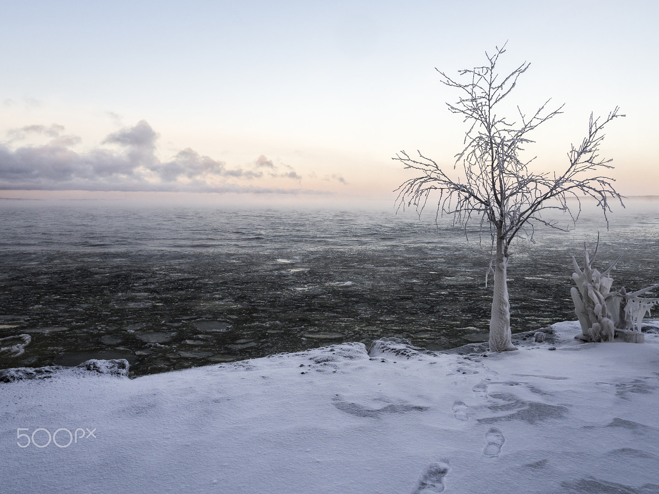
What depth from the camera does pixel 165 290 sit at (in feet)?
33.2

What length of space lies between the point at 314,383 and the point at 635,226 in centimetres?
3964

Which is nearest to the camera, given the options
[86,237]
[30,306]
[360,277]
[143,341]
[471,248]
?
[143,341]

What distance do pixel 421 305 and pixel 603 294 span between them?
3.95m

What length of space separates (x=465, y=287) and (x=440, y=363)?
6367 mm

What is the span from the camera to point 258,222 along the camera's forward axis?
40.2 metres

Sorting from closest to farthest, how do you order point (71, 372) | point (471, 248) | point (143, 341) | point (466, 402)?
point (466, 402), point (71, 372), point (143, 341), point (471, 248)

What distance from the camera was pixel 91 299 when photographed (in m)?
9.05

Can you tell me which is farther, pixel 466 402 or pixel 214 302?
pixel 214 302

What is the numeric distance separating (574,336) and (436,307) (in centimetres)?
318

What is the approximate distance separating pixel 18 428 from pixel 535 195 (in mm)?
5855

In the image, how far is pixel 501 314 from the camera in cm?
517

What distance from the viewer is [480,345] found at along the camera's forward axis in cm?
583

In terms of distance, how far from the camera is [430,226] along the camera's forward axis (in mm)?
35822

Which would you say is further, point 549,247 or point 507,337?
point 549,247

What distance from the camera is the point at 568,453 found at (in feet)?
8.36

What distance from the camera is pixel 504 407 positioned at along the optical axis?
10.7 ft

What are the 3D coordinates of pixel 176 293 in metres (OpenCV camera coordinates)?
(-3.94, 1.20, 9.79)

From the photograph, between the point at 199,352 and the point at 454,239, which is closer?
the point at 199,352

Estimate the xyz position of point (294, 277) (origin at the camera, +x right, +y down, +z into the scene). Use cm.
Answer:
(-110, 96, 1195)

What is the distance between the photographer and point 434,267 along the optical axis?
1363 cm

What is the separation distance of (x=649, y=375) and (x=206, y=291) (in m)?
8.99

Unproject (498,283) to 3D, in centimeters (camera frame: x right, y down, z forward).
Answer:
(229, 50, 512)
